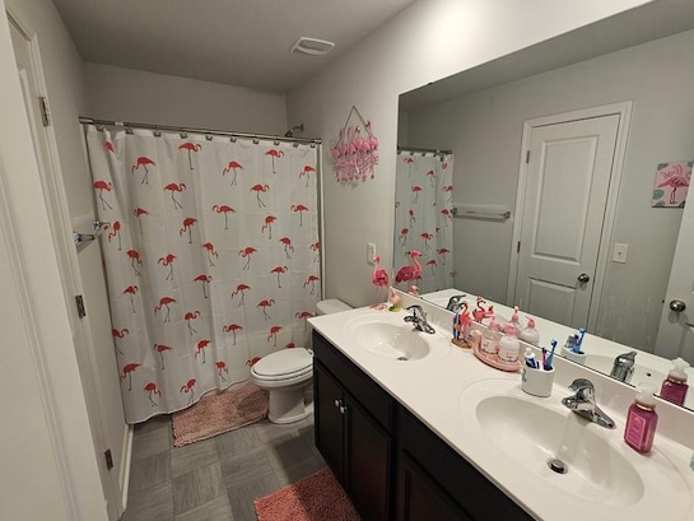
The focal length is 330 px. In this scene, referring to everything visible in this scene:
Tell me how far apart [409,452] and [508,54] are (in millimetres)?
1445

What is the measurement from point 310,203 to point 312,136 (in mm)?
524

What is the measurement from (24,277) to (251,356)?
2.24 m

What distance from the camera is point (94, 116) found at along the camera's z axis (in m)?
2.41

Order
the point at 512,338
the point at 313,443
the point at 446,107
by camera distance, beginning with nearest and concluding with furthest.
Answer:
1. the point at 512,338
2. the point at 446,107
3. the point at 313,443

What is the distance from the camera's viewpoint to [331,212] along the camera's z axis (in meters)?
2.49

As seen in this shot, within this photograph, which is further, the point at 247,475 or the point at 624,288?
the point at 247,475

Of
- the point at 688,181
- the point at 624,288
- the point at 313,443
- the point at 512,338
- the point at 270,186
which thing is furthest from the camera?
the point at 270,186

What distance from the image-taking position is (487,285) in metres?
1.45

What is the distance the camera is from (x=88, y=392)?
1351 mm

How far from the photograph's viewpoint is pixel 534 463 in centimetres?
92

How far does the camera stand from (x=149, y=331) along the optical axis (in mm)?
2171

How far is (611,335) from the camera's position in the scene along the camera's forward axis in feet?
3.38

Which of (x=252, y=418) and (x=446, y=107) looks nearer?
(x=446, y=107)

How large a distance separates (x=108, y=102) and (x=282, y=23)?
1510mm

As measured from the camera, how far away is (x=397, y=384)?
1.12m

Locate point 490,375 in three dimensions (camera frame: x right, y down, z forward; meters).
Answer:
(0.52, 0.41, 1.15)

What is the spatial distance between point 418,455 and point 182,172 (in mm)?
2043

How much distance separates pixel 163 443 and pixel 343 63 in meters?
2.58

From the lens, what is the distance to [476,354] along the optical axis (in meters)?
1.28

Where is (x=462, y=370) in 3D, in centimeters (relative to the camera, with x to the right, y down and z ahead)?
(43, 40, 120)

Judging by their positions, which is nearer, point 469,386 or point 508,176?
point 469,386

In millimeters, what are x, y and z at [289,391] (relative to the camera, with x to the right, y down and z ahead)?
(-361, 845, 2144)
